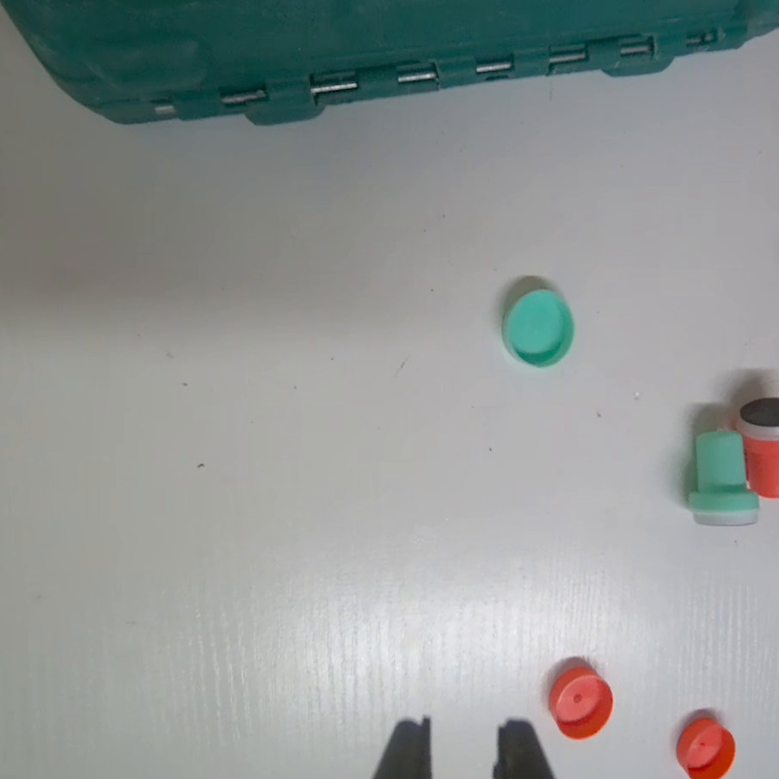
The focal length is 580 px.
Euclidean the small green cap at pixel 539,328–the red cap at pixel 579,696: 15 centimeters
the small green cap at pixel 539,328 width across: 3 centimeters
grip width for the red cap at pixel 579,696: 3 centimeters
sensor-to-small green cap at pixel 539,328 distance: 22 centimeters
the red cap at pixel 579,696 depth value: 24 centimeters
